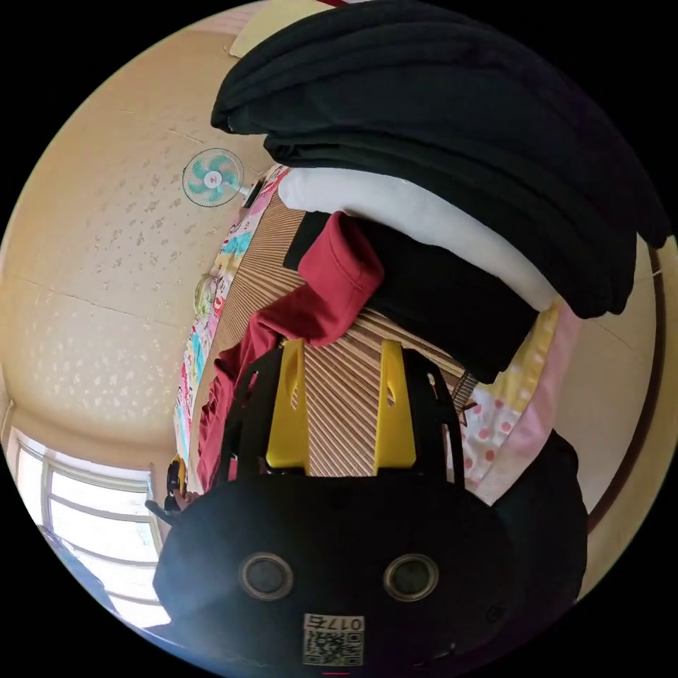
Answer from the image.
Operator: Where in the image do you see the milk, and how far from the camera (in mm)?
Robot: I'd need a view that shows the milk, and this one doesn't.
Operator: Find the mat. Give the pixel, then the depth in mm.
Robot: x=343, y=403, 256mm
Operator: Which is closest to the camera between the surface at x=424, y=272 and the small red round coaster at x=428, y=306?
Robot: I can't answer that: there isn't a small red round coaster in the photo.
